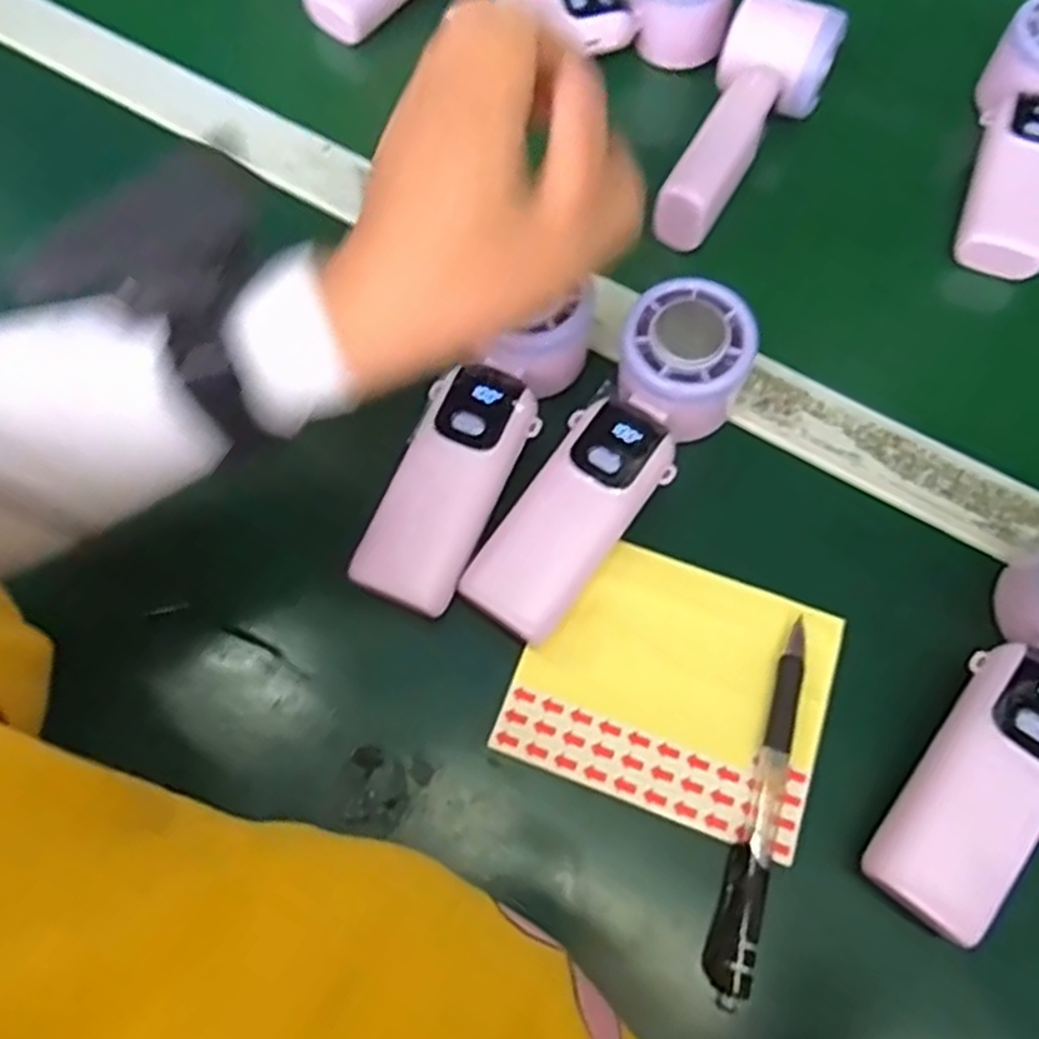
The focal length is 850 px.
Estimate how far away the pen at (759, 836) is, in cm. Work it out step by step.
Edges: (794, 622), (728, 1011)
Physical size across the view ≈ 14.9 cm
Size in the image = √((794 - 728)² + (1011 - 622)²) = 395 px
Depth = focal length × physical size / size in the image = 850 × 14.9 / 395 = 32.1 cm
